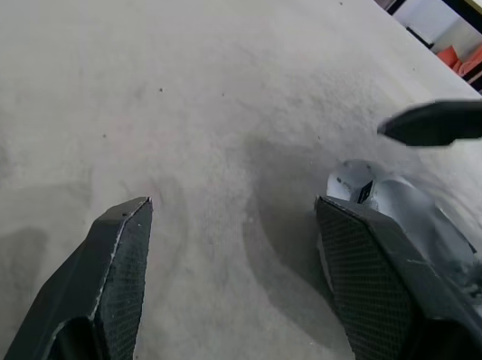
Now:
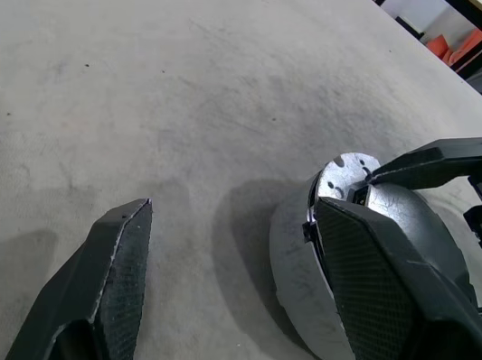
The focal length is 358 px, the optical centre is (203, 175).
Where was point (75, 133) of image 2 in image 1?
[159, 155]
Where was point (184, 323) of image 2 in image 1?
[264, 326]
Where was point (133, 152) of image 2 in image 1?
[207, 171]
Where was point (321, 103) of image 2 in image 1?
[357, 123]
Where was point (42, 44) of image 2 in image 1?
[121, 71]
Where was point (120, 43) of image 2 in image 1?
[184, 69]
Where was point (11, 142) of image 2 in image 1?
[110, 162]
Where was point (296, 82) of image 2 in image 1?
[333, 103]
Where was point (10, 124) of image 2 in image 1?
[107, 147]
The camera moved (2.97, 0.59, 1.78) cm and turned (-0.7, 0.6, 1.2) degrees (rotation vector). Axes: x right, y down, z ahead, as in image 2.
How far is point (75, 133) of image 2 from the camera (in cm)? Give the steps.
Same point in image 1: (159, 155)
Lens distortion: small
Without the rotation = (159, 155) rotated by (0.7, -0.6, -1.2) degrees = (155, 152)
Shift in x = 155 - 75 = 80 px
Pixels from centre = 155 - 203 = -48 px
Depth = (focal length * move right - pixels from centre * move ahead) / shift = (358 * 2.97 - (-48) * 1.78) / 80 = (1063.26 - (-85.44)) / 80 = 1148.7 / 80 = 14.4 cm
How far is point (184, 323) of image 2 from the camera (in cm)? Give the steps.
Same point in image 1: (264, 326)
Lens distortion: small
Without the rotation = (264, 326) rotated by (0.7, -0.6, -1.2) degrees = (263, 319)
Shift in x = 263 - 184 = 79 px
Pixels from centre = 263 - 203 = 60 px
Depth = (focal length * move right - pixels from centre * move ahead) / shift = (358 * 2.97 - 60 * 1.78) / 79 = (1063.26 - 106.8) / 79 = 956.46 / 79 = 12.1 cm
